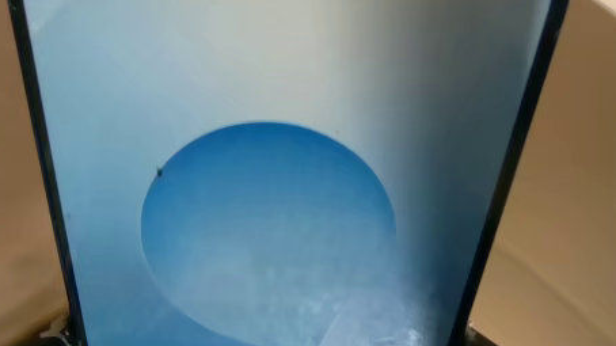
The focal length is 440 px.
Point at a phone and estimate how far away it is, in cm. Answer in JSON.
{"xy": [282, 88], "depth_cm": 6.7}
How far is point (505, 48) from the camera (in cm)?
6.3
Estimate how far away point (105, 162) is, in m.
0.072
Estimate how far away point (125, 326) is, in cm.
8.6
